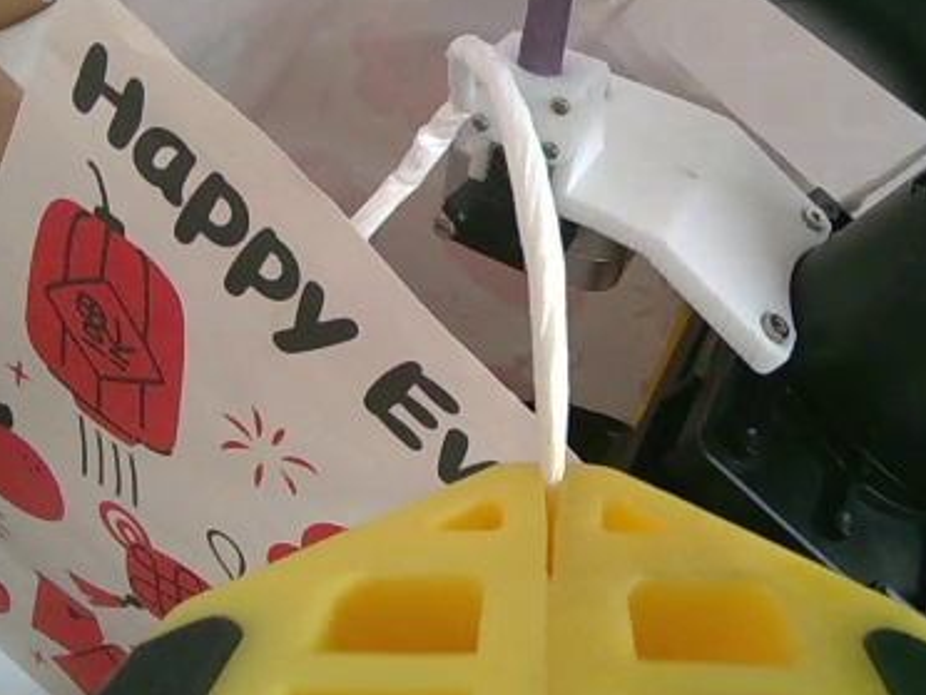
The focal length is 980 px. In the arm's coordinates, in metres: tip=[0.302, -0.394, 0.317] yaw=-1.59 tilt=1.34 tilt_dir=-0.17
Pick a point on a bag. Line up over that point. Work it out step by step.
Bag: pixel (190, 382)
Where the gripper would land: below the image
Offset right in the image ≈ -0.024 m
Offset up in the image ≈ 0.068 m
Image right, in the arm's axes = (cos(yaw), sin(yaw)) = (cos(-1.59), sin(-1.59)) = (-0.019, -1.000)
Image up, in the arm's axes = (-sin(yaw), cos(yaw)) = (1.000, -0.019)
Move = offset right × image right + offset up × image up = -0.024 × (-0.019, -1.000) + 0.068 × (1.000, -0.019) = (0.068, 0.023) m
New position = tip + move = (0.302, -0.394) + (0.068, 0.023) = (0.370, -0.371) m
Distance to move = √(0.068² + 0.023²) = 0.072 m
Lined up before the move (within 0.02 m)? 0.072 ≥ 0.02, so no
